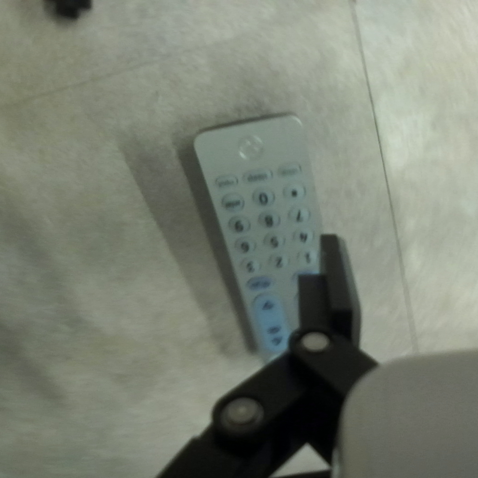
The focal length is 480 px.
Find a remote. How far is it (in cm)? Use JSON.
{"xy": [252, 152], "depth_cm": 20.8}
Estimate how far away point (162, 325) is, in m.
0.289
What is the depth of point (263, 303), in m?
0.253
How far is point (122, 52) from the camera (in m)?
0.213
